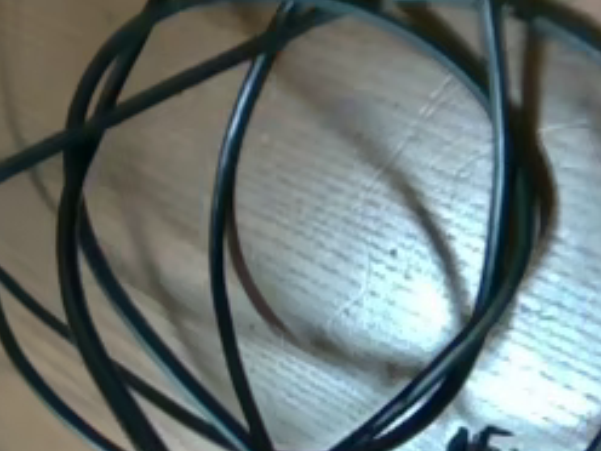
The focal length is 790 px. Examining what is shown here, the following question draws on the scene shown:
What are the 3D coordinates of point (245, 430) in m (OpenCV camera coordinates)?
(-0.018, 0.064, 0.244)

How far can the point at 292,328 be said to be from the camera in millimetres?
238

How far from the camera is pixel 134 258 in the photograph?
26.2 centimetres

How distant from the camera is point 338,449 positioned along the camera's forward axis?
236 millimetres

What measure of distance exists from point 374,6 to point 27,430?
232 millimetres

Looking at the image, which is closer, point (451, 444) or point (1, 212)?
point (451, 444)

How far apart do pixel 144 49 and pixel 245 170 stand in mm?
49

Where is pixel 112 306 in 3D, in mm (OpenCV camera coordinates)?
(-63, 27, 257)

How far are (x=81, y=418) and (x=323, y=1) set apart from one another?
0.19 m

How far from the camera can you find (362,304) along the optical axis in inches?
8.79

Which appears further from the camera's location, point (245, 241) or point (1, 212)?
point (1, 212)

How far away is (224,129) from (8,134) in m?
0.10

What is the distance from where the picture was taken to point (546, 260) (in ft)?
0.64

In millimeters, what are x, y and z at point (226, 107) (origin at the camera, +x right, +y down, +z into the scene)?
(-22, -34, 227)

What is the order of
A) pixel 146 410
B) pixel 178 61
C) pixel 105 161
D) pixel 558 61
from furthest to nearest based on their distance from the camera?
1. pixel 146 410
2. pixel 105 161
3. pixel 178 61
4. pixel 558 61

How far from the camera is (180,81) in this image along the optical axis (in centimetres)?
22.4

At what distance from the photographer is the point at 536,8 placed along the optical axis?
180 millimetres

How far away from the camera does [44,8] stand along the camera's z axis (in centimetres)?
25.0

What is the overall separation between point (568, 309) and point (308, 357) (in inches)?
3.00

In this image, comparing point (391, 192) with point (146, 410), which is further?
point (146, 410)

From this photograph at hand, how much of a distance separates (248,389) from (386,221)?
7.5 centimetres

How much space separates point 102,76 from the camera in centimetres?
23.8

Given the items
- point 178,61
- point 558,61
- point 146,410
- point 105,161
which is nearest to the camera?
point 558,61
